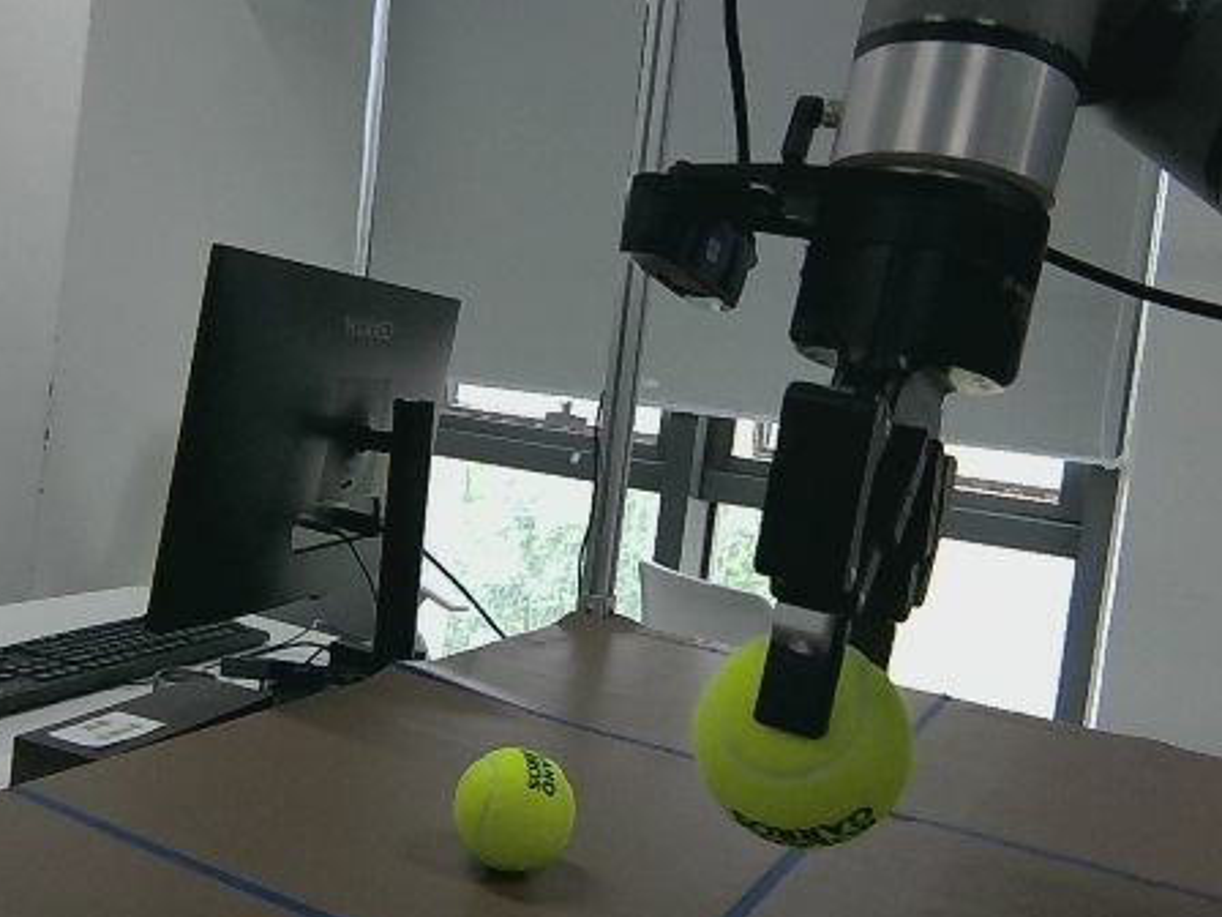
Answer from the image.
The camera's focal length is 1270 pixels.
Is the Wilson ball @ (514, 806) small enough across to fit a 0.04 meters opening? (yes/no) No
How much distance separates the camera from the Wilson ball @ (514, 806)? Roughly 0.693 meters
